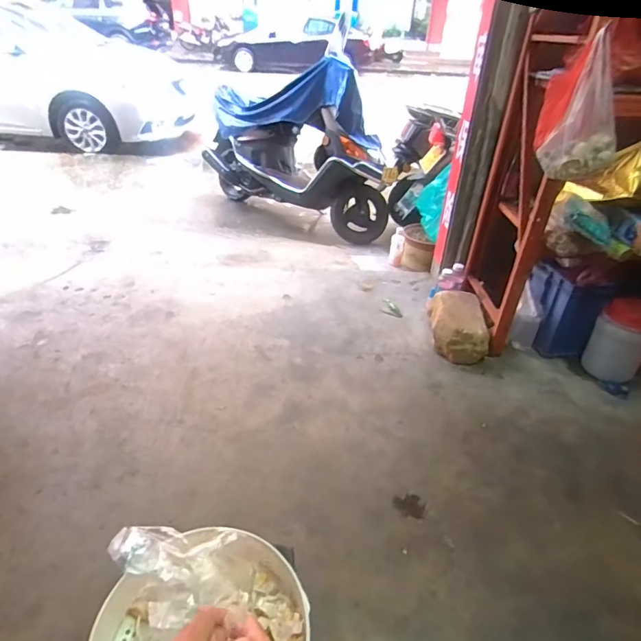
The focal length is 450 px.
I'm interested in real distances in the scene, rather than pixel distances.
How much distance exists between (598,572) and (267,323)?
135.3 centimetres

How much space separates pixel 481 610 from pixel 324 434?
0.591m

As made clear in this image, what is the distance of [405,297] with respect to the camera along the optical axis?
7.054ft

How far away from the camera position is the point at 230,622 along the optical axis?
0.445 meters

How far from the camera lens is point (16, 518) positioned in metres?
1.113

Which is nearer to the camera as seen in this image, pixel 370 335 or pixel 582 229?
pixel 582 229

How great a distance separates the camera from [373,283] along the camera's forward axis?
224.6cm

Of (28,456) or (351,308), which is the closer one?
(28,456)

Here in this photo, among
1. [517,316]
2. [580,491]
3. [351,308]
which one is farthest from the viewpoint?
[351,308]

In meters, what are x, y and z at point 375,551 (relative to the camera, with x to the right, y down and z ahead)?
(0.132, 0.561, 1.080)

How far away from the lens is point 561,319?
1729mm

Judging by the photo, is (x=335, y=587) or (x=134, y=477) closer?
(x=335, y=587)

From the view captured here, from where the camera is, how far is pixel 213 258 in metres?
2.530

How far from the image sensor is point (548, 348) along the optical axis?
1798mm

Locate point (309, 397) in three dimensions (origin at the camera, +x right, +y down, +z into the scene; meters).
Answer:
(-0.036, 0.259, 1.508)

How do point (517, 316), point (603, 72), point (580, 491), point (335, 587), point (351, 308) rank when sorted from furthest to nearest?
1. point (351, 308)
2. point (517, 316)
3. point (580, 491)
4. point (603, 72)
5. point (335, 587)

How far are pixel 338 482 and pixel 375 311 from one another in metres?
0.968

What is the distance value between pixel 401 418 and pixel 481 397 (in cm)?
33.3

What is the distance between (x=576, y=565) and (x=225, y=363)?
1209 millimetres

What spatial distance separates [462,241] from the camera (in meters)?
1.996

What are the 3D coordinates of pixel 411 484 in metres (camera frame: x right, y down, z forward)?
(0.251, 0.452, 1.229)

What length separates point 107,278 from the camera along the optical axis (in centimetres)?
220.1

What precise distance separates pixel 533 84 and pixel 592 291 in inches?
30.48
